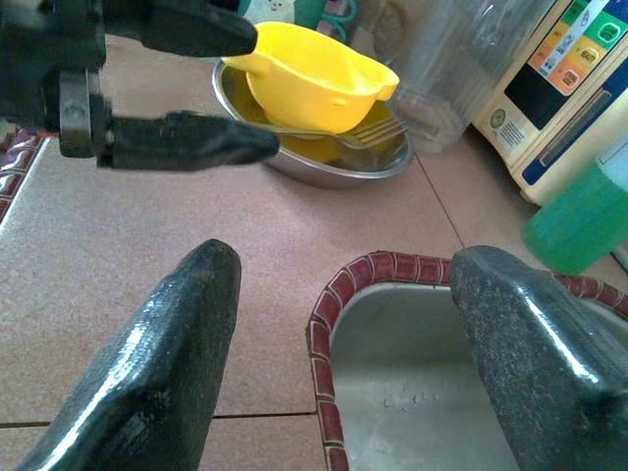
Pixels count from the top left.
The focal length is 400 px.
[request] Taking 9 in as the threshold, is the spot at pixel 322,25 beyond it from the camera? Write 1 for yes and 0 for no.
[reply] 1
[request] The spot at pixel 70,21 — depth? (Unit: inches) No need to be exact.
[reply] 5 in
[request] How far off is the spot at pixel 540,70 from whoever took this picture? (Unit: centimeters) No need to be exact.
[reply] 36 cm
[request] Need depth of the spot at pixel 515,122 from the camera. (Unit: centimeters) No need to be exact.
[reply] 38 cm
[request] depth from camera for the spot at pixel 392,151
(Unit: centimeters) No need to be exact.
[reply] 32 cm
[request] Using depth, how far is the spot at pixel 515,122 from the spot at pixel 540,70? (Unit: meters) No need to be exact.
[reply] 0.05 m
